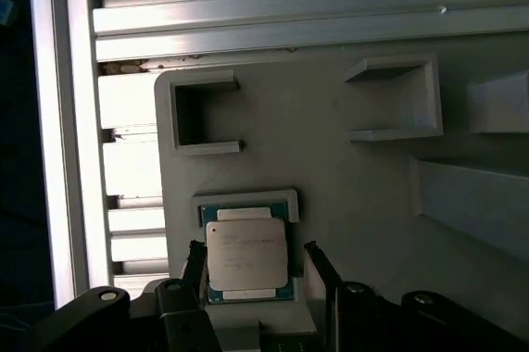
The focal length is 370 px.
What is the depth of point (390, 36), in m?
0.211
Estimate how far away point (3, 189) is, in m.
1.059
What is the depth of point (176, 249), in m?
0.210
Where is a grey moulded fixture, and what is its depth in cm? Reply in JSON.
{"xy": [396, 92], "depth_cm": 19.9}
